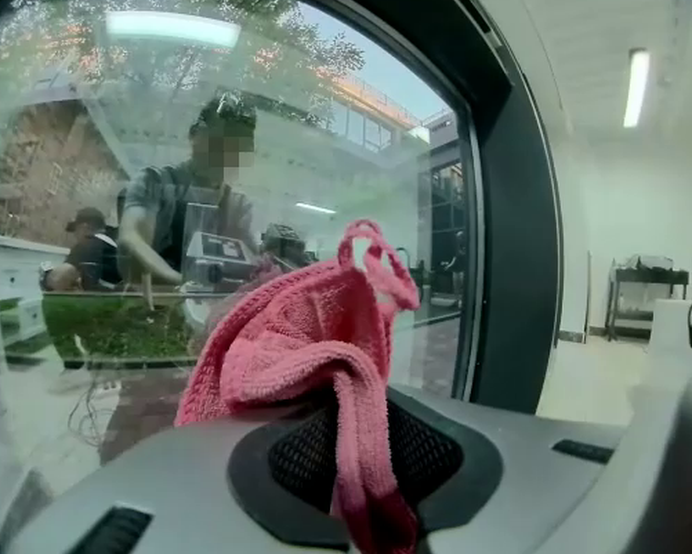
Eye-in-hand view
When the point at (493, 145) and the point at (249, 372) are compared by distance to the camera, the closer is the point at (249, 372).
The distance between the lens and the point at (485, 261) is 25.2 centimeters.
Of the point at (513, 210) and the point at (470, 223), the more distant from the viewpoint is the point at (470, 223).
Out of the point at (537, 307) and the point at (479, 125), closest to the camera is the point at (537, 307).
